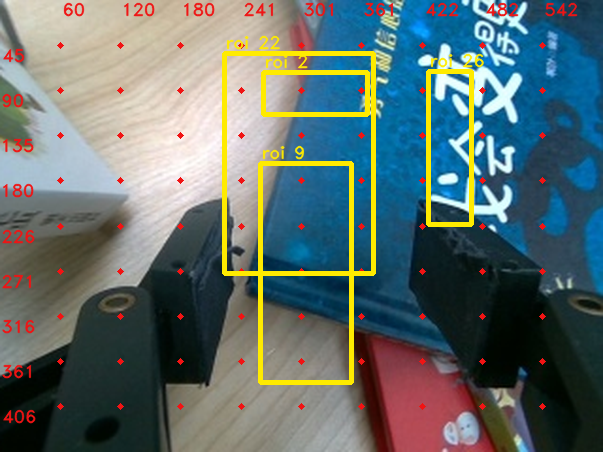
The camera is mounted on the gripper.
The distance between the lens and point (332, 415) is thirteen centimetres.
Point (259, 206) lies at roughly fourteen centimetres from the camera.
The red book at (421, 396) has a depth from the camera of thirteen centimetres.
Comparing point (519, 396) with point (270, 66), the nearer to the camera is point (519, 396).
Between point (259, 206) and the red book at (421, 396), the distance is eight centimetres.
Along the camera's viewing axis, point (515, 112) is fifteen centimetres out.
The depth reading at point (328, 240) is eleven centimetres.
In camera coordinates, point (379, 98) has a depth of thirteen centimetres.
